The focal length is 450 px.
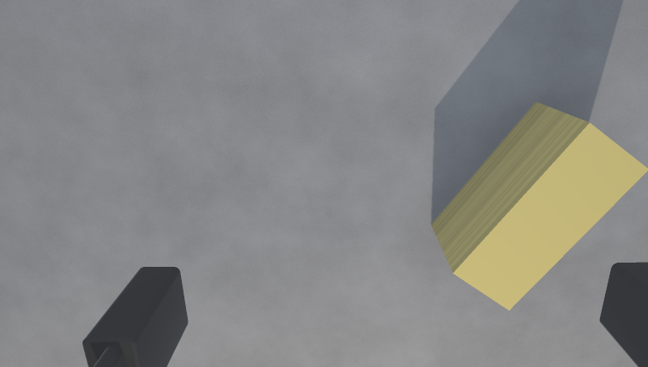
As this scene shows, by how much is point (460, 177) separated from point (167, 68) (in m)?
0.19

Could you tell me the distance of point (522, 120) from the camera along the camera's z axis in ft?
0.86

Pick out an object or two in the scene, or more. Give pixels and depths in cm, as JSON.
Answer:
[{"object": "block", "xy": [533, 202], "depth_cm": 21.7}]

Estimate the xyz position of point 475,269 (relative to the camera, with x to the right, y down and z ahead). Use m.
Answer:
(0.078, 0.044, 0.230)

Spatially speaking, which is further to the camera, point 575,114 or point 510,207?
point 575,114

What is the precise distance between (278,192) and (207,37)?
0.328 feet

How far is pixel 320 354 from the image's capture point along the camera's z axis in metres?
0.33

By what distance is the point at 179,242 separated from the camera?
299 mm

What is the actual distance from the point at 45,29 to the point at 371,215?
21.8cm

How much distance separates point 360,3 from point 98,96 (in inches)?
6.39

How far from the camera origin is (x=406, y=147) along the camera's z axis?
0.893 feet

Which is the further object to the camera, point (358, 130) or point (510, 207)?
point (358, 130)

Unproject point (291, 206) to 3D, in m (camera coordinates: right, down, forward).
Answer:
(-0.021, 0.015, 0.288)

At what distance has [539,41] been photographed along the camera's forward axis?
0.819ft

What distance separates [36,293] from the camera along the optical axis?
1.038 ft

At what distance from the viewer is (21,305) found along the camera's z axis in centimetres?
32.0

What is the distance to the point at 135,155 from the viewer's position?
0.920 feet
